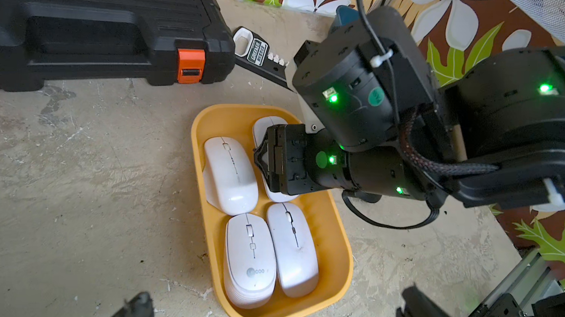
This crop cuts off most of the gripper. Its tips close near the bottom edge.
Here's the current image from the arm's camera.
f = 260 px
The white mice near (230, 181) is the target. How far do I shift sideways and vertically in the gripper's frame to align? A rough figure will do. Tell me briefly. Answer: Shift 65mm left and 78mm down.
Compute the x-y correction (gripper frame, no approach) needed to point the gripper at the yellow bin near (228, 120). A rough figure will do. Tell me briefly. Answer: The gripper should go 75mm left and 24mm down.
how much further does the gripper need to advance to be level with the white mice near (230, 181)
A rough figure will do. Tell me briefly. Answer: About 211mm.
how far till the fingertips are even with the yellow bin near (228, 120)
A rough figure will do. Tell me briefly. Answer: 275mm in the pointing direction.
